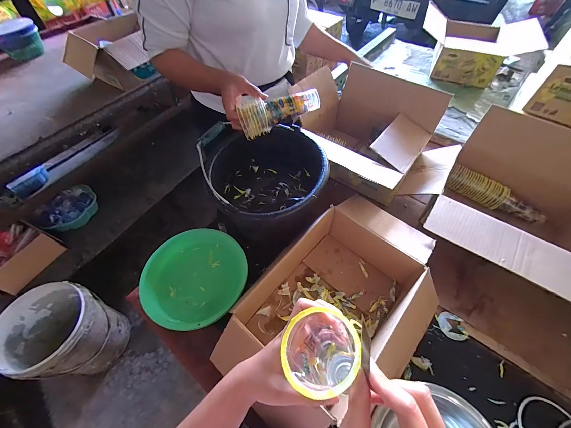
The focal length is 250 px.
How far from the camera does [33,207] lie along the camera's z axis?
3.298 ft

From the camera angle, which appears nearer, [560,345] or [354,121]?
[560,345]

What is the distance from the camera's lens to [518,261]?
0.525m

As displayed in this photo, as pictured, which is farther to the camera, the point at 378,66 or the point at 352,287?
the point at 378,66

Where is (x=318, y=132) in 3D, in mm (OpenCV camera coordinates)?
(113, -275, 841)

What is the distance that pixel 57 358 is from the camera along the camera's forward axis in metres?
0.836

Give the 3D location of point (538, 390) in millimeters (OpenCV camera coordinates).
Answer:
(519, 362, 510)

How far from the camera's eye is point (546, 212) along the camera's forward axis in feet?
2.266

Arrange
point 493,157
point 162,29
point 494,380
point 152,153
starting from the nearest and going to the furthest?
point 494,380 < point 162,29 < point 493,157 < point 152,153

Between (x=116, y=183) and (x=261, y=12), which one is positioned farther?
(x=116, y=183)

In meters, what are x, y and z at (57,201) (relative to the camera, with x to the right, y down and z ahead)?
(-0.983, -0.056, 1.072)

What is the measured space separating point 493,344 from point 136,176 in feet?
5.080

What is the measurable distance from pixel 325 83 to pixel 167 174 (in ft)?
3.273

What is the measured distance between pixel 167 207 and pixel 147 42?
96.0 centimetres

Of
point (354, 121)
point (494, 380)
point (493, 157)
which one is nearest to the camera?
point (494, 380)

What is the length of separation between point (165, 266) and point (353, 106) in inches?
30.88

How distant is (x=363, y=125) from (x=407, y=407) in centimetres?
86.2

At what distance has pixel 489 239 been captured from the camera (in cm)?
55.4

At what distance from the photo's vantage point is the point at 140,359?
1132 millimetres

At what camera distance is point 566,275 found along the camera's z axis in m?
0.505

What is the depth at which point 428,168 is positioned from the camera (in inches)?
29.30

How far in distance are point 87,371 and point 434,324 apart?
131.8 centimetres

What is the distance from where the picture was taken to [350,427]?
0.187 metres
